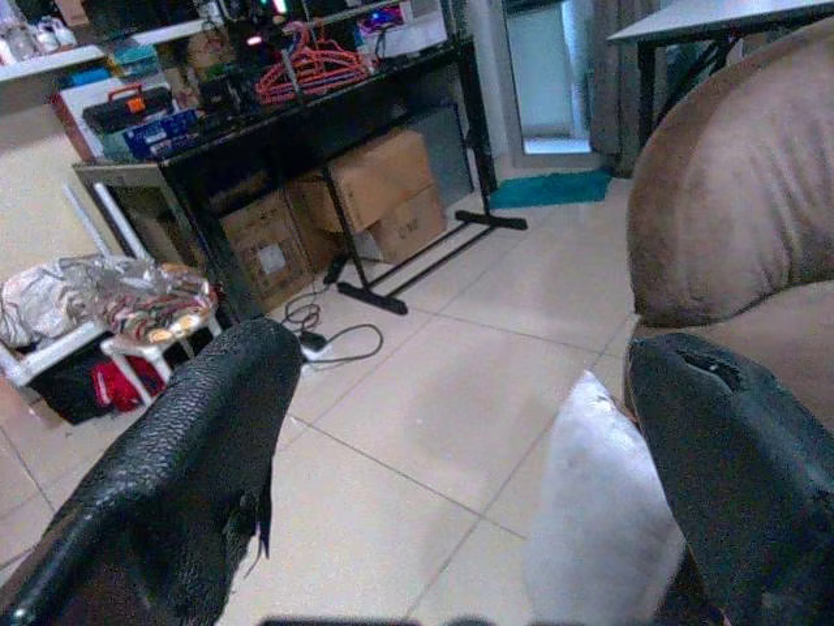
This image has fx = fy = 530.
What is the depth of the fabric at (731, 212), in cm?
82.4
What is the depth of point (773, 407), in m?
0.070
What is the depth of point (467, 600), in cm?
91.7
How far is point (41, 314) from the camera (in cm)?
157.6
